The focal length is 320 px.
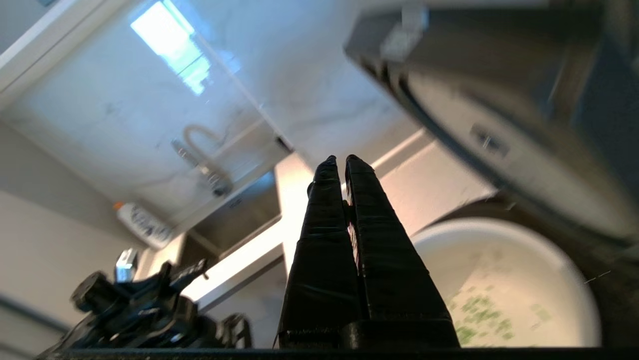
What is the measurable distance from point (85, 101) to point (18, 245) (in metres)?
0.487

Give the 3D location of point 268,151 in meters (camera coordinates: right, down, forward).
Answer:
(-0.213, -0.119, 1.295)

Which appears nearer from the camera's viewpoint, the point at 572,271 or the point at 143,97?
the point at 572,271

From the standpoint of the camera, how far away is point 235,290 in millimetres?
931

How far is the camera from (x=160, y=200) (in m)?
1.309

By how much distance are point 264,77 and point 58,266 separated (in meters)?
0.852

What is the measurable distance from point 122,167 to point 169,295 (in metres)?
0.867

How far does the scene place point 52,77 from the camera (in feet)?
3.362

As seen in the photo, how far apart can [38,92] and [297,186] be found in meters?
0.896

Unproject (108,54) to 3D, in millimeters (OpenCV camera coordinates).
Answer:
(-682, -406, 1023)

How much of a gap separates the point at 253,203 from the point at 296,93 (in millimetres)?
717

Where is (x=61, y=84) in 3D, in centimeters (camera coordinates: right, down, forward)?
(-84.5, -31.4, 104.0)

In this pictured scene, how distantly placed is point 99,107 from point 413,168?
105.6 cm

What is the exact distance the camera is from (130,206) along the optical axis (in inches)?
47.94

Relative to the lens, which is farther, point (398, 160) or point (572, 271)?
point (398, 160)

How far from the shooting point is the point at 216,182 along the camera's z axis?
1.301 metres

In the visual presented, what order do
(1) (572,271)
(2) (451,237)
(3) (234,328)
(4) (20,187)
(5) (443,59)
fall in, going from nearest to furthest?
1. (5) (443,59)
2. (1) (572,271)
3. (2) (451,237)
4. (3) (234,328)
5. (4) (20,187)

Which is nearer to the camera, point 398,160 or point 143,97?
point 398,160

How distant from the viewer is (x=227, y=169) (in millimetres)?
1296

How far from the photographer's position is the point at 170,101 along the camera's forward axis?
44.49 inches

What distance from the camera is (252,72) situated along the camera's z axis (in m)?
0.681

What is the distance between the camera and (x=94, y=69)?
1.037 metres

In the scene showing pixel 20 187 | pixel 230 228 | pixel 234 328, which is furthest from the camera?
pixel 230 228
